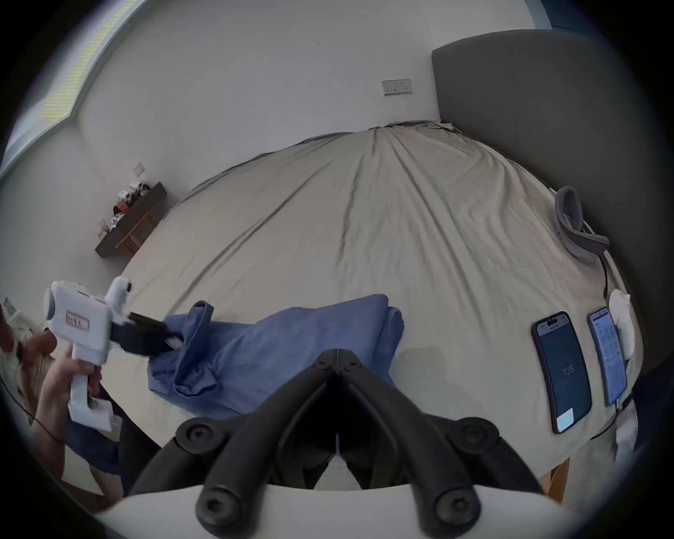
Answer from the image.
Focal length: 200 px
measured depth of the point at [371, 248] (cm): 33.8
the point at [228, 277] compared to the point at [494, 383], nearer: point at [494, 383]
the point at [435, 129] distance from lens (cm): 80.3
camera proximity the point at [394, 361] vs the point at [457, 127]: point at [394, 361]
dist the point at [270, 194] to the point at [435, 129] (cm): 91.1
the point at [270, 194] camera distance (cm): 61.5
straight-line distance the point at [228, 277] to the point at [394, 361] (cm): 35.6
